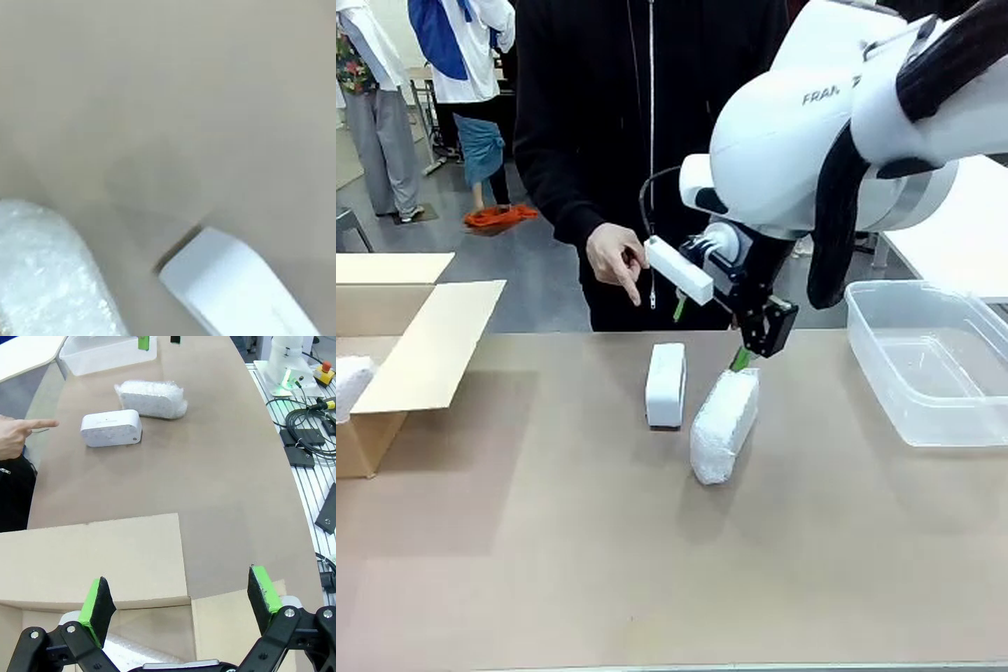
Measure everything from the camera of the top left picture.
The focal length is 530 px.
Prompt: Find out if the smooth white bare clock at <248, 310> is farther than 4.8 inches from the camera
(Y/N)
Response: Y

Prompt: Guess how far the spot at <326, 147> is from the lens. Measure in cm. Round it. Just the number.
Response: 39

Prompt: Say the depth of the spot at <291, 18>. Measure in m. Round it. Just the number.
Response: 0.37

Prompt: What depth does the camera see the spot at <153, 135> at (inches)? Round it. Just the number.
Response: 13

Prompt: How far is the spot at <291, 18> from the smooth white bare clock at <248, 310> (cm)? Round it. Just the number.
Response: 21

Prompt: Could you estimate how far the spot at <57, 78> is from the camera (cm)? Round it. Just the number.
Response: 32

